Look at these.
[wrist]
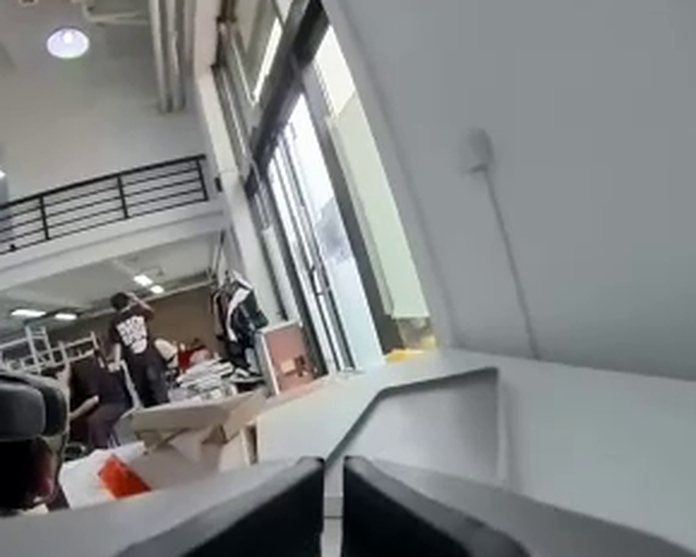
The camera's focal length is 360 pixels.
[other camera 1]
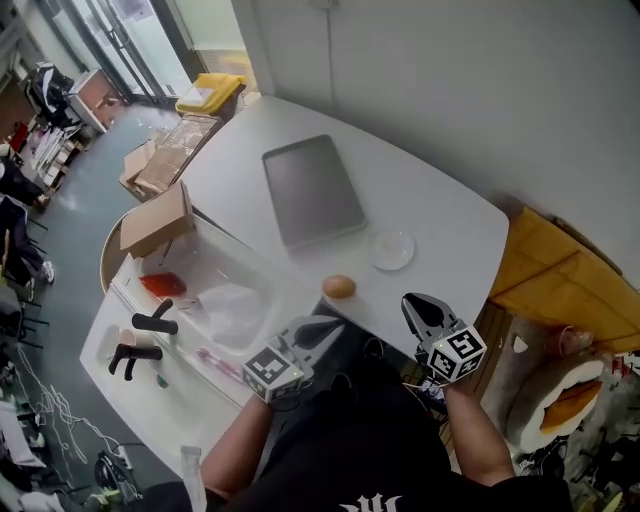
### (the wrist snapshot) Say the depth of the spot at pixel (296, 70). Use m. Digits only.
2.10

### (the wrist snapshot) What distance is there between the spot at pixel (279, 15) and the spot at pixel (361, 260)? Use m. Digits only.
1.71

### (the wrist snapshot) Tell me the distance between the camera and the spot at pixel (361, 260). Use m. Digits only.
2.12

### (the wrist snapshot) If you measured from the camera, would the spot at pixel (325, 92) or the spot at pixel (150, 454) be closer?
spot at pixel (150, 454)

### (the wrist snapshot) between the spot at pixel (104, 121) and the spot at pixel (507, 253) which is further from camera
spot at pixel (104, 121)

